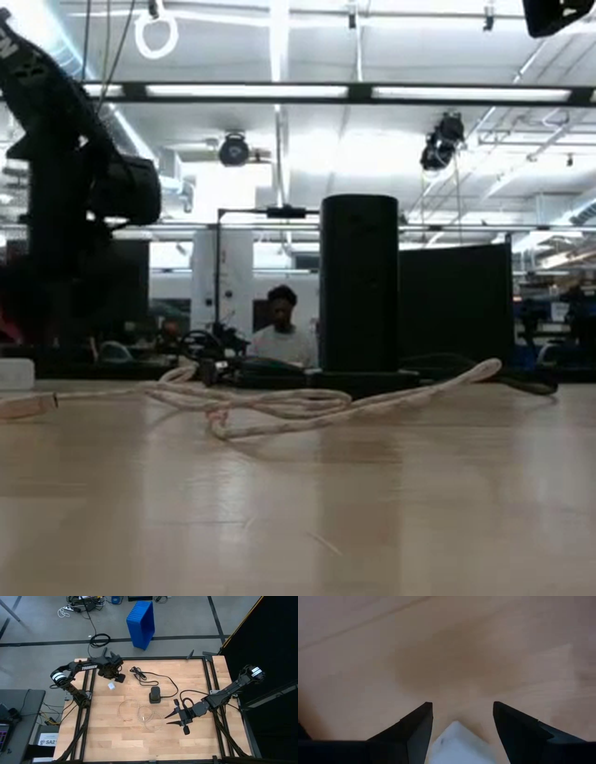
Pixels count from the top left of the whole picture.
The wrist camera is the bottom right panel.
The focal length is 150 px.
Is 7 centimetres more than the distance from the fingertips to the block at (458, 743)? yes
